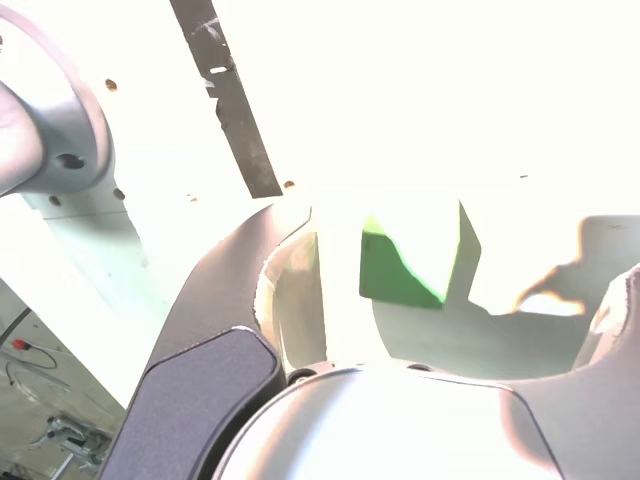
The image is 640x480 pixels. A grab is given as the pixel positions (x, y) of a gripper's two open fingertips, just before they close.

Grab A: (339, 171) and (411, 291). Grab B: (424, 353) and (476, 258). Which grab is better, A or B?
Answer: A

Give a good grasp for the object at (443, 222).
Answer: [[345, 222], [471, 248]]

